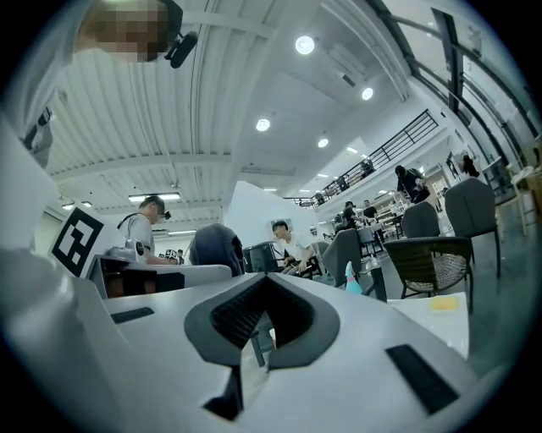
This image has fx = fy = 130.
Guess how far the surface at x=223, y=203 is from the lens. Around 381.6 cm.
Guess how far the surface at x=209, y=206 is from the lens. Around 374.6 cm.
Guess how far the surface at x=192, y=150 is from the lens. Around 187.6 cm.
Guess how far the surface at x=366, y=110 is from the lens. Around 320.7 cm.
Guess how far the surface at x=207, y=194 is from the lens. Around 343.0 cm.
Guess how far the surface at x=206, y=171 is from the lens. Around 249.6 cm.
